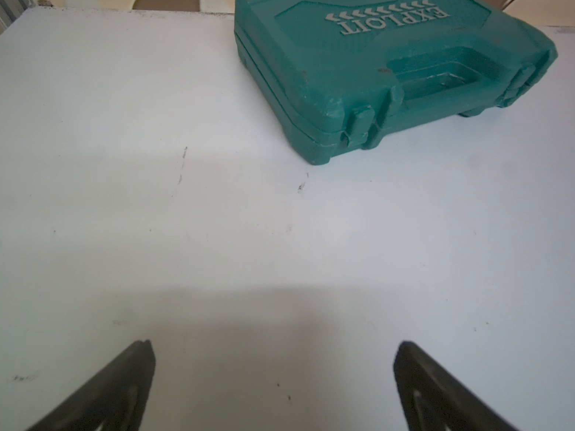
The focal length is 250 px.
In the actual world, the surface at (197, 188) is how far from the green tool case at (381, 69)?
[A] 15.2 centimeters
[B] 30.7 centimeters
A
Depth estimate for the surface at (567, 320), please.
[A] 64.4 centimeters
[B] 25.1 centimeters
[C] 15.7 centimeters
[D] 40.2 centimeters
C
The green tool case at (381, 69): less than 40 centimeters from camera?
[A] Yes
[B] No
A
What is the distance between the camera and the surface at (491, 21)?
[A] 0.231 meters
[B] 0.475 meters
A
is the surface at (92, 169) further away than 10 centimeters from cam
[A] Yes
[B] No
A
